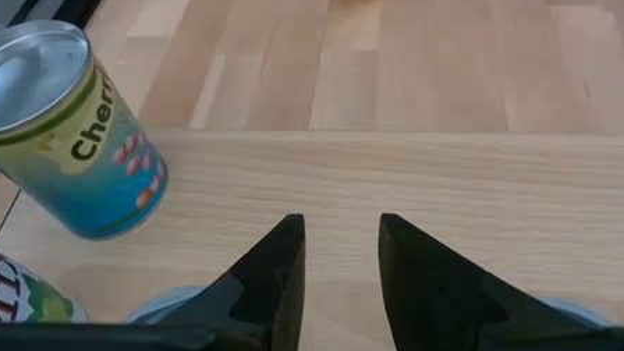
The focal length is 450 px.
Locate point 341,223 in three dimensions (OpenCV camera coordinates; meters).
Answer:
(0.015, 0.025, 0.241)

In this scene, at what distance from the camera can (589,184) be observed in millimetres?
239

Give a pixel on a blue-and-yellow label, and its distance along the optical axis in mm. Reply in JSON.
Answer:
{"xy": [59, 127], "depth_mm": 180}

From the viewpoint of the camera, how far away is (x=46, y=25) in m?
0.196

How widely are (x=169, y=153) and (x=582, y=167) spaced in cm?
23.7

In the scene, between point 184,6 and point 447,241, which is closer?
point 447,241

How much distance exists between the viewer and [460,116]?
32.6 centimetres

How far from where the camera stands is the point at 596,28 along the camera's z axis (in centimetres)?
35.9

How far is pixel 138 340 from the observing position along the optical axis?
3.5cm

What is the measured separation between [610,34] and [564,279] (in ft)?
0.796

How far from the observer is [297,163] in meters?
0.265

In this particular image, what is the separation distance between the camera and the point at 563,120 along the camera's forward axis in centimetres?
31.5

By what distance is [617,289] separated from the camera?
0.688ft

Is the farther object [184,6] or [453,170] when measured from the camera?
[184,6]

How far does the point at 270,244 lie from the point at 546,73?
32.5 centimetres

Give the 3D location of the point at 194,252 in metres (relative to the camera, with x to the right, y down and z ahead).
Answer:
(-0.063, 0.041, 0.240)

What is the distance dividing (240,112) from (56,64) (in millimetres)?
172

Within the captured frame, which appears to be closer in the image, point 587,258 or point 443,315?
point 443,315
